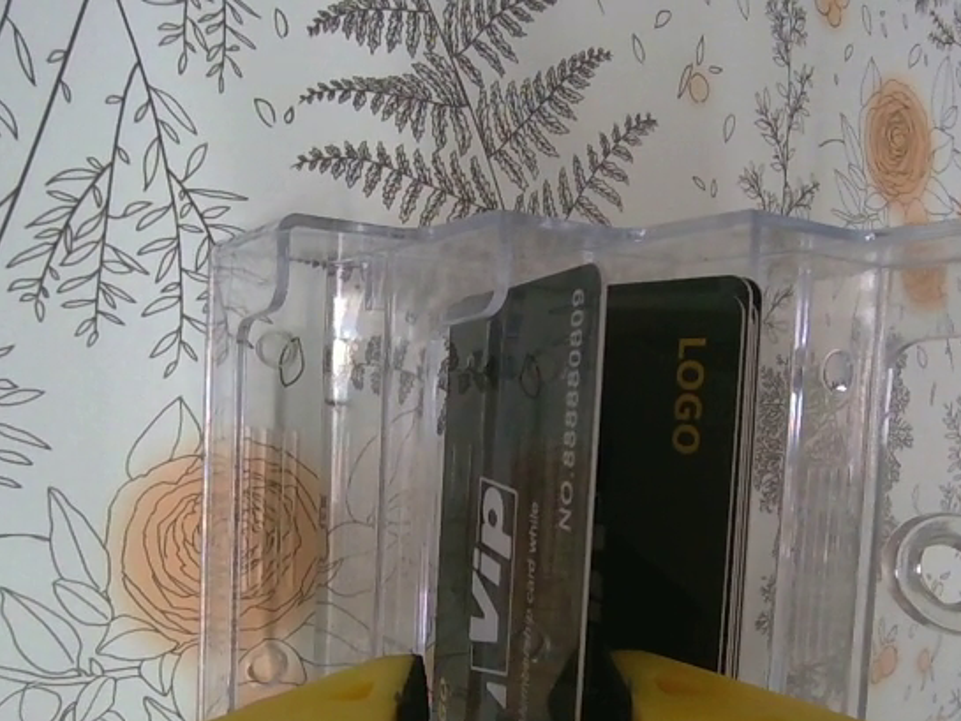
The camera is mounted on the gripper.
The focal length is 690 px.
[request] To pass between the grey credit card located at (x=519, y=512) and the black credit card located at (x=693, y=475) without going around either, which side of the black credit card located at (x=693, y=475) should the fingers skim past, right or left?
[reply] Left.
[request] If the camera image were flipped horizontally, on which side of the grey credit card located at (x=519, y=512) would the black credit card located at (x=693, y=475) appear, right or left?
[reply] Left.
